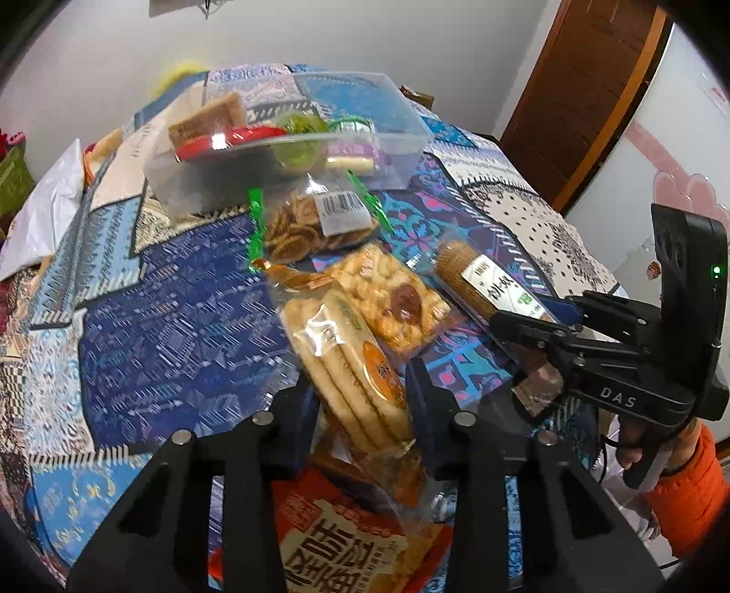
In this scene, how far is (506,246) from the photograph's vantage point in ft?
0.801

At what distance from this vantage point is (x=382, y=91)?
0.282m

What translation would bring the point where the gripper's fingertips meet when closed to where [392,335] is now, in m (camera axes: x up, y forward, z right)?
(0.013, 0.018, 0.015)

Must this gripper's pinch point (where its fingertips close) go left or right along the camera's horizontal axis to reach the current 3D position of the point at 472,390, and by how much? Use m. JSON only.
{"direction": "right", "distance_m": 0.067}

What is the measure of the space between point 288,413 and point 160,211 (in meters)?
0.270

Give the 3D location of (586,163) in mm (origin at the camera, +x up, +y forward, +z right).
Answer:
(547, 793, 921)

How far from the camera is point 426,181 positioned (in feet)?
0.970

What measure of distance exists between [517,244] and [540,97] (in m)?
2.033

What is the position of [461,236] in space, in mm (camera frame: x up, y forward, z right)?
(53, 245, 89)

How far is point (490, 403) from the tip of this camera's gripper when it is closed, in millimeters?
88

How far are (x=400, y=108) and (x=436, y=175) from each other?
95 millimetres

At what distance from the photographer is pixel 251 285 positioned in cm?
18.8

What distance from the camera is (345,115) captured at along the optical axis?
0.332 m

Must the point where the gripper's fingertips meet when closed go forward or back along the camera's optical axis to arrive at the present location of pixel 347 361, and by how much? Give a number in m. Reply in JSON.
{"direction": "back", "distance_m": 0.020}

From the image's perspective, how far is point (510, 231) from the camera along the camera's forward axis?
258 millimetres

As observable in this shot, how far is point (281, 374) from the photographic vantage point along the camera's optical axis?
154 millimetres

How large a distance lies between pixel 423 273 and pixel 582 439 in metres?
0.185

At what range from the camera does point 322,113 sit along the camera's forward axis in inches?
12.77

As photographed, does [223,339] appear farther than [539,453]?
Yes

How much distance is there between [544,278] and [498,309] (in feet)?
0.365

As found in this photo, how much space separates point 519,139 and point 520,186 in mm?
1874

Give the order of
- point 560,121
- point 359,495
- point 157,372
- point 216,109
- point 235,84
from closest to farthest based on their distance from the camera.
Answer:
point 359,495
point 157,372
point 216,109
point 235,84
point 560,121

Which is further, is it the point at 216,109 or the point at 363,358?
the point at 216,109

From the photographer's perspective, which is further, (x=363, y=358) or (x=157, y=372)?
(x=157, y=372)

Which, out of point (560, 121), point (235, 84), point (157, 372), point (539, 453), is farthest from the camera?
point (560, 121)

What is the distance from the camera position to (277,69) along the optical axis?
399 mm

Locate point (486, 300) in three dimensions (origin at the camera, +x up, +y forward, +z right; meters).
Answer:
(-0.004, 0.171, 0.079)
